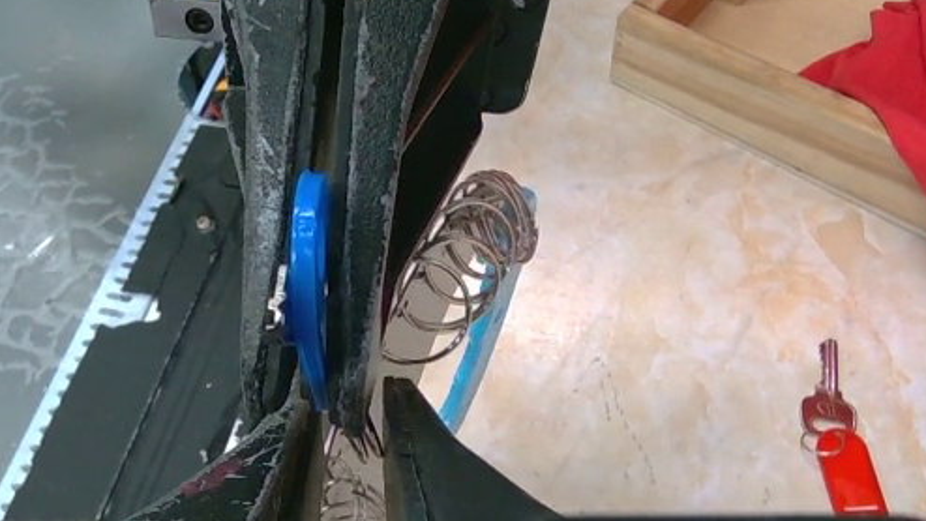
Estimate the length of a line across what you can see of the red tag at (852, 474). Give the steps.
Actual size ≈ 2.3 cm
Edges: (825, 483), (873, 468)
Size in the image = √((873 - 825)² + (483 - 468)²) = 50 px
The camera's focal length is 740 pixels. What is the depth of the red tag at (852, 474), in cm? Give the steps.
Distance from the camera = focal length × actual size / size in the image = 740 × 2.3 / 50 = 34.0 cm
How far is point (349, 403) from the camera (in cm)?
9.6
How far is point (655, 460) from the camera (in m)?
0.353
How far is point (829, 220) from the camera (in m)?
0.397
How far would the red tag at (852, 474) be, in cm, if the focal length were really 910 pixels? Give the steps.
Distance from the camera = focal length × actual size / size in the image = 910 × 2.3 / 50 = 41.9 cm
